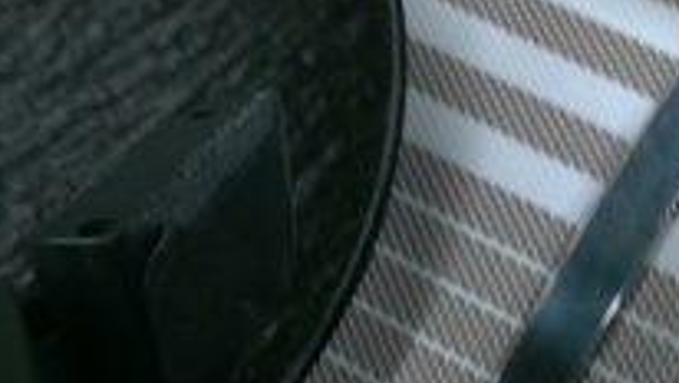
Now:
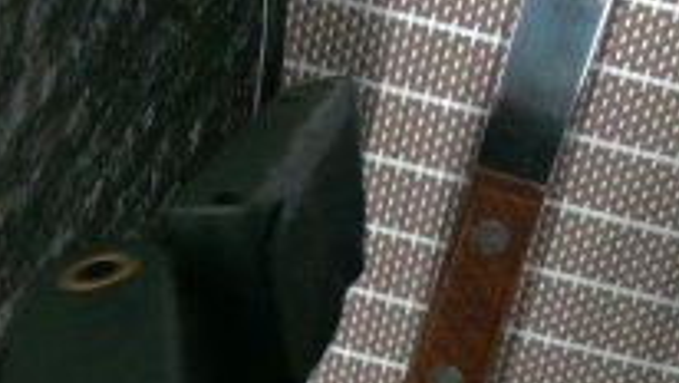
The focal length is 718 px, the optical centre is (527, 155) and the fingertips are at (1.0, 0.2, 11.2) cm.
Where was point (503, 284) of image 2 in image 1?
out of view
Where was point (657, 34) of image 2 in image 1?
[642, 349]
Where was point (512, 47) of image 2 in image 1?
[527, 330]
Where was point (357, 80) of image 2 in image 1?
[399, 326]
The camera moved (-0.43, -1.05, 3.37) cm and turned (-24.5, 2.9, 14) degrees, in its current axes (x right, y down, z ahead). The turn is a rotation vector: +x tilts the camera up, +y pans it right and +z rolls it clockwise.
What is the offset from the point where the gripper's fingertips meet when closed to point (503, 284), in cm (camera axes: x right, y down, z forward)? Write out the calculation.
In image 1: out of view, so can't triangulate
Depth by eye ~ 12.8 cm
Right of the camera = (x - centre x) * depth / focal length = (503 - 527) * 12.8 / 718 = -0.4 cm
Down from the camera = (y - centre y) * depth / focal length = (284 - 155) * 12.8 / 718 = 2.3 cm
From the fingertips = (right, down, depth) - fingertips = (-0.4, 2.3, 12.8) - (1.0, 0.2, 11.2) = (-1.4, 2.1, 1.6) cm
Between the fingers? no
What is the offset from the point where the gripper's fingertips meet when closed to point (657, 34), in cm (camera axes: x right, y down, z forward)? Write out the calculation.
In image 1: (642, 349)
Lens distortion: small
Corrected for the turn = (642, 349) rotated by (24.5, -2.9, -14) degrees = (609, 11)
Disparity in x = 609 - 657 = -48 px
Pixels from centre = 609 - 527 = 82 px
Depth = (focal length * move right - pixels from centre * move ahead) / disparity = (718 * (-0.43) - 82 * 3.37) / (-48) = (-308.74 - 276.34) / (-48) = -585.08 / (-48) = 12.2 cm
Right of the camera = (x - centre x) * depth / focal length = (657 - 527) * 12.2 / 718 = 2.2 cm
Down from the camera = (y - centre y) * depth / focal length = (34 - 155) * 12.2 / 718 = -2.1 cm
From the fingertips = (right, down, depth) - fingertips = (2.2, -2.1, 12.2) - (1.0, 0.2, 11.2) = (1.2, -2.3, 1.0) cm
Between the fingers? no
